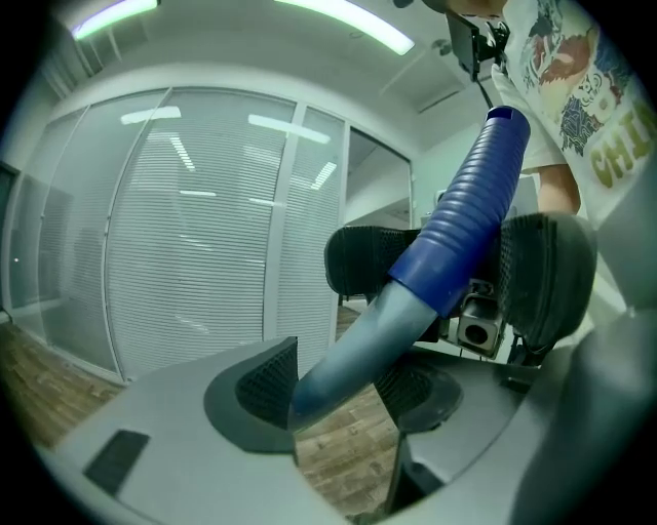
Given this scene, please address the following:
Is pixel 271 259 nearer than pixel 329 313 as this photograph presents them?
Yes

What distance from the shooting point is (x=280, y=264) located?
106.3cm

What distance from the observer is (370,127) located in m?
1.400

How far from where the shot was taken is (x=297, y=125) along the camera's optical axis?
107.1 cm

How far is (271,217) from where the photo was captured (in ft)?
3.364

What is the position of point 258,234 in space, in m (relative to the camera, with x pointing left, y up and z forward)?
(0.511, 0.190, 0.992)

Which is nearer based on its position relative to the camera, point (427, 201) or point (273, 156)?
point (273, 156)

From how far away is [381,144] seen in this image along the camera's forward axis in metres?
1.506

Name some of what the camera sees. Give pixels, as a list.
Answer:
- grey pole (359, 345)
- blue ribbed grip (467, 215)

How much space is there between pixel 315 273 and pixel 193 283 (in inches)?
33.84

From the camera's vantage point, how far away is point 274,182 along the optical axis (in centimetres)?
102.8

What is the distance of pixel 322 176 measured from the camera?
1.193 m

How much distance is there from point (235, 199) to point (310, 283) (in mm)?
810

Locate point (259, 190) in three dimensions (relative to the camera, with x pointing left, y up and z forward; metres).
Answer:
(0.522, 0.511, 0.983)

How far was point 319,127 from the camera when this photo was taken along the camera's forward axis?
1.167m

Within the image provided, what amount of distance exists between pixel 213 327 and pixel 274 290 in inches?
19.84

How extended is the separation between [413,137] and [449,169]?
3.273 ft
